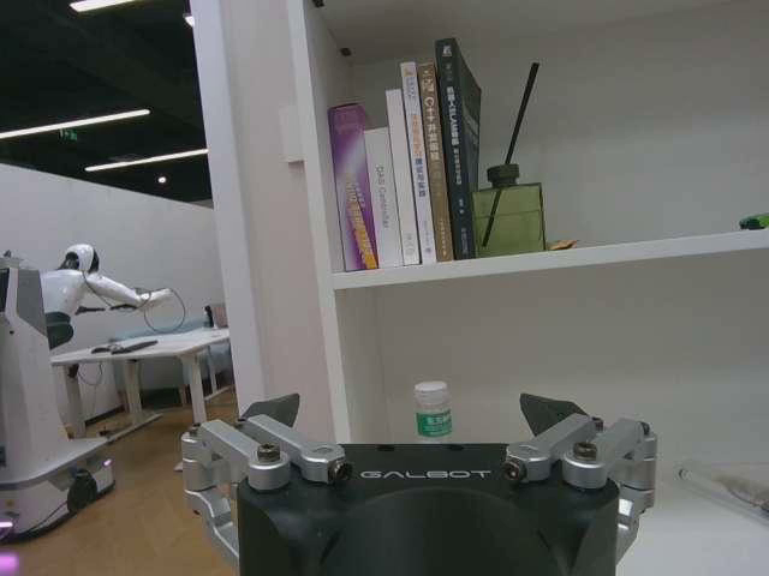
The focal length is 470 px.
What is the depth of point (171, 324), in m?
4.669
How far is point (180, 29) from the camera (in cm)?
504.8
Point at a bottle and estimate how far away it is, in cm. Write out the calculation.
Pixel: (434, 408)
Opposite edges: (415, 413), (449, 411)
Apparent size = √((449 - 415)² + (413 - 411)²) = 34 px
Real size ≈ 3.9 cm
Depth = focal length · real size / apparent size = 470 · 3.9 / 34 = 53.9 cm
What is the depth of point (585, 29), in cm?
68.7
